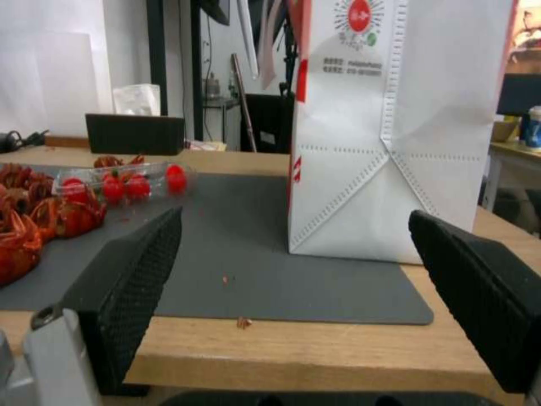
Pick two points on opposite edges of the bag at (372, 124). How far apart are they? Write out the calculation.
True span: about 19.6 cm
Edges: (293, 118), (491, 133)
Apparent span = sqrt((491 - 293)^2 + (133 - 118)^2) = 199 px
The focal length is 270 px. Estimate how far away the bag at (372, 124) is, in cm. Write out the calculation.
Depth = focal length * true span / apparent span = 270 * 19.6 / 199 = 26.6 cm
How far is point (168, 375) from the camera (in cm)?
19.0
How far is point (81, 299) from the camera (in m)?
0.072
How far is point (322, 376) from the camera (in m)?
0.186
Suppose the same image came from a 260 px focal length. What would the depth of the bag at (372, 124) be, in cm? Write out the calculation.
Depth = focal length * true span / apparent span = 260 * 19.6 / 199 = 25.6 cm
